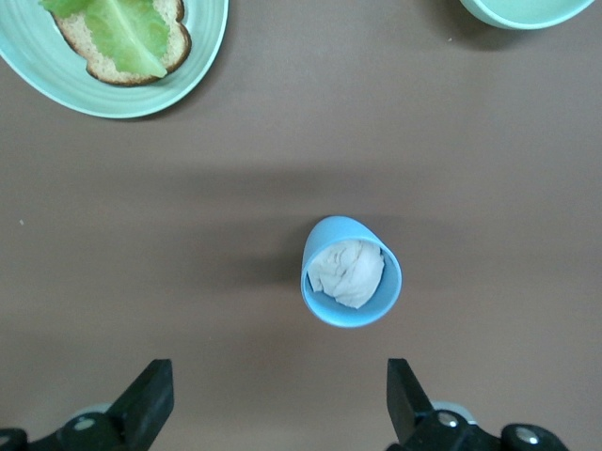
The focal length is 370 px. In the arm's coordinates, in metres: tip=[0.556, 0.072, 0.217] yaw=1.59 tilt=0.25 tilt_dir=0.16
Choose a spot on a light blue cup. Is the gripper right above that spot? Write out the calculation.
Light blue cup: pixel (335, 229)
Spot straight below the gripper: (285, 219)
Gap right in the picture ≈ 0.044 m
Gap up in the picture ≈ 0.008 m (as if seen from straight overhead; perspective puts the point's pixel below the landing spot)
Picture right, in the arm's axes = (cos(yaw), sin(yaw)) = (cos(1.59), sin(1.59)) = (-0.019, 1.000)
Picture up, in the arm's axes = (-sin(yaw), cos(yaw)) = (-1.000, -0.019)
Move = gap right × picture right + gap up × picture up = 0.044 × (-0.019, 1.000) + 0.008 × (-1.000, -0.019) = (-0.009, 0.044) m
Target = tip + move = (0.556, 0.072) + (-0.009, 0.044) = (0.547, 0.116) m
Length of the move = √((-0.009)² + 0.044²) = 0.045 m
Lined up (within 0.02 m)? 0.045 ≥ 0.02, so no
